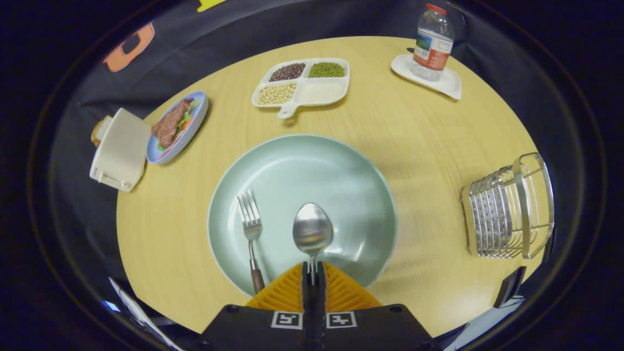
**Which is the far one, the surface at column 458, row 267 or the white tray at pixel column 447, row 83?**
The white tray at pixel column 447, row 83, I'd say.

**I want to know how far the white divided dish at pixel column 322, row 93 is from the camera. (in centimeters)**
Maybe 25.2 centimeters.

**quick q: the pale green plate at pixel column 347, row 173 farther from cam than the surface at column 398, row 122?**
no

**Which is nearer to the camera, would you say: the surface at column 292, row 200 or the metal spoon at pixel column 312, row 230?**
It looks like the metal spoon at pixel column 312, row 230 is nearer.

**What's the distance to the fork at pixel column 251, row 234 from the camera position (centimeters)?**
Maybe 18.7 centimeters.

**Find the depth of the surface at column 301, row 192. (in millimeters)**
That's 199 millimeters.

